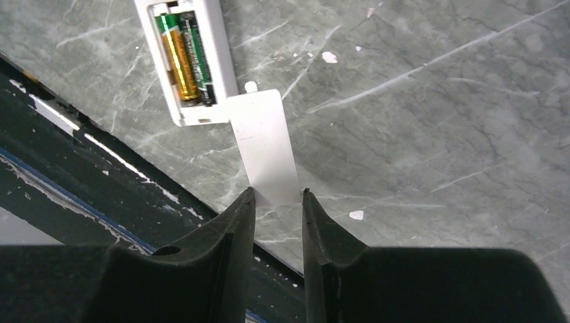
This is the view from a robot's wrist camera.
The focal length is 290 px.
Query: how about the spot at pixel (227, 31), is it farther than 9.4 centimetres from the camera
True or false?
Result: True.
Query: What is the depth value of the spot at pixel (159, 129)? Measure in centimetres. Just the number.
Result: 19.0
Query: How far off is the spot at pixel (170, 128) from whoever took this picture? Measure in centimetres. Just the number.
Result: 18.9
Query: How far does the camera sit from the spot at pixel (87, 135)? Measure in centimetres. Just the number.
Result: 19.9
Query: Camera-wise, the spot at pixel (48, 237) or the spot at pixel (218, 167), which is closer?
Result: spot at pixel (218, 167)
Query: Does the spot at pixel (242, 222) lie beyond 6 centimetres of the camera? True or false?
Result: True.
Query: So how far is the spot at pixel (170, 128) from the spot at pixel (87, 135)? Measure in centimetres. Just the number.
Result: 6.2
